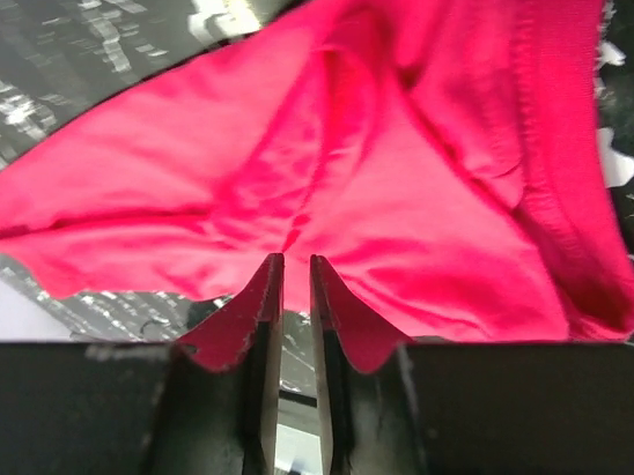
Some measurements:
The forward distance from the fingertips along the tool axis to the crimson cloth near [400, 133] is 2.4in.
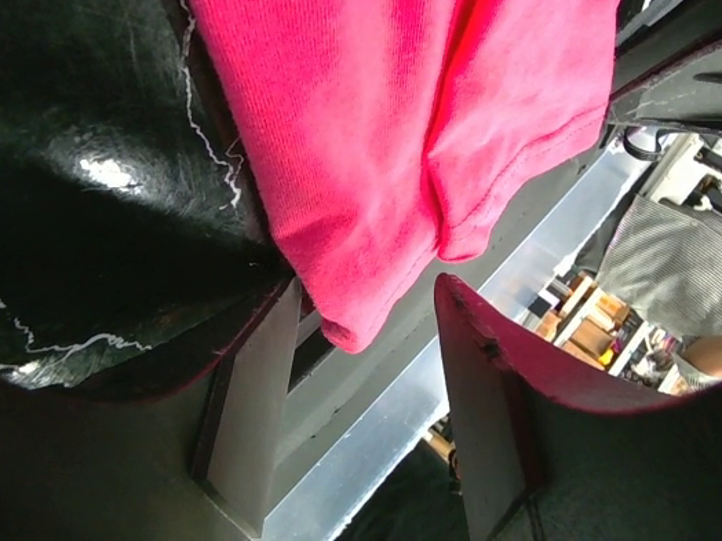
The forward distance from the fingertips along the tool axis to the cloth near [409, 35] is 0.7in.
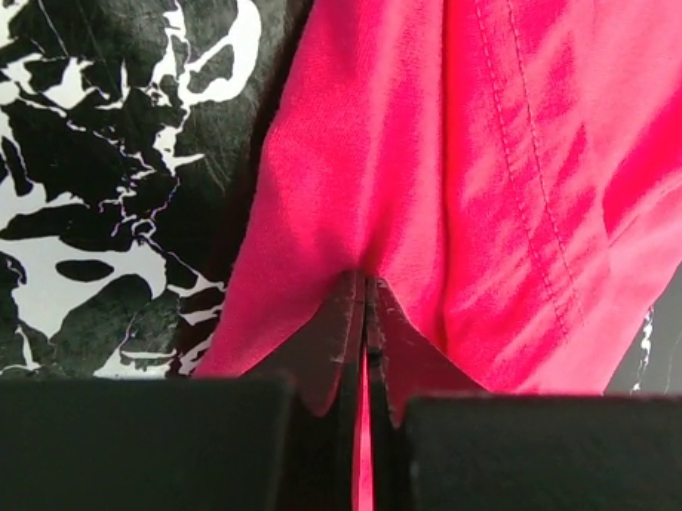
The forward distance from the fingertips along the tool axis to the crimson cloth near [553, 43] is 1.2in.
